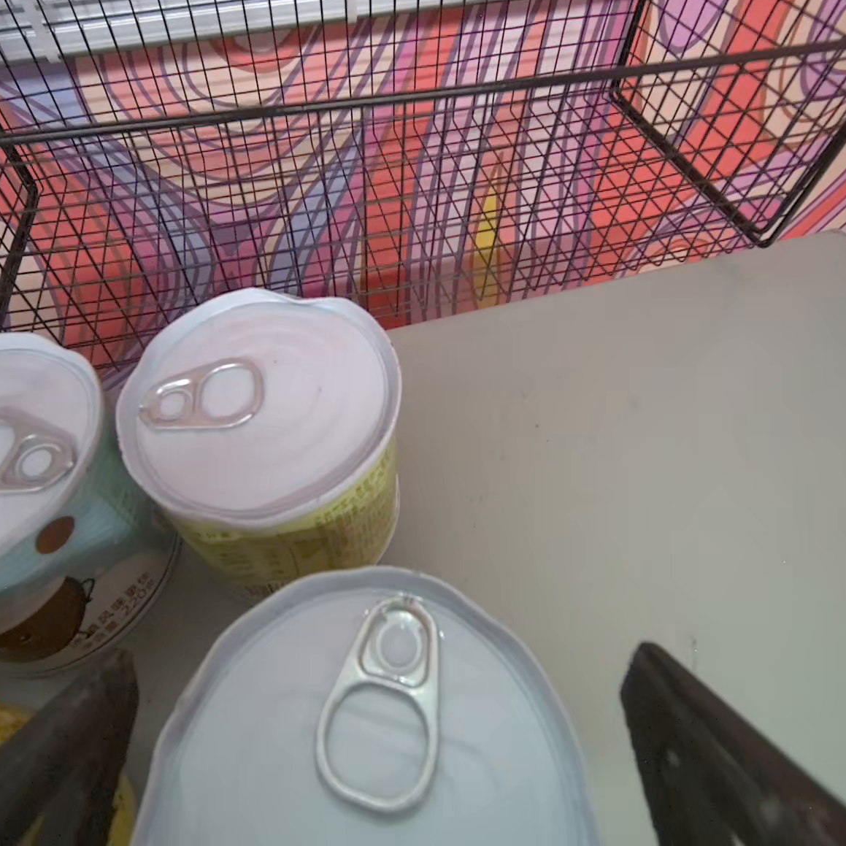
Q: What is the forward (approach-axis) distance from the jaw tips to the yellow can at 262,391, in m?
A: 0.059 m
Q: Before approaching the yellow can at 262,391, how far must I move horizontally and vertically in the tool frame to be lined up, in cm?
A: Left 2.9 cm and up 3.0 cm
